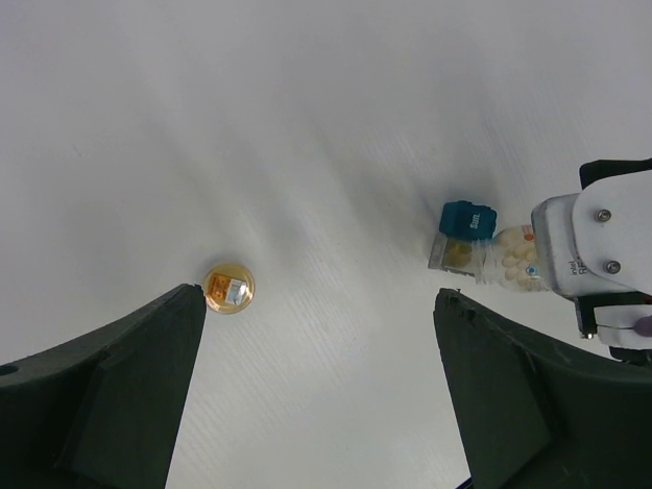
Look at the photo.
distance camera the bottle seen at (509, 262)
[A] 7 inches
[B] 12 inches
[B]
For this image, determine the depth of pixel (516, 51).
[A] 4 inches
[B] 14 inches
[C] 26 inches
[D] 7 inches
[B]
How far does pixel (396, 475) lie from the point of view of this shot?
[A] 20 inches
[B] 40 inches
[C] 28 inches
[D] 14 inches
[D]
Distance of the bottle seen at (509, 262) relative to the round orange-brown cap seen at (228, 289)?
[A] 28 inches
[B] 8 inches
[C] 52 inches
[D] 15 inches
[B]
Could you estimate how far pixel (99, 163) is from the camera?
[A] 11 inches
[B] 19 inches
[A]
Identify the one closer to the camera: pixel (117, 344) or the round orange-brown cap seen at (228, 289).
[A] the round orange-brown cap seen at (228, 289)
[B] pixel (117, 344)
[B]
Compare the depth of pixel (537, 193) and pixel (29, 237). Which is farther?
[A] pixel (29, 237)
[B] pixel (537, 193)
[B]
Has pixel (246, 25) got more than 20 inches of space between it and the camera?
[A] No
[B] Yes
[A]
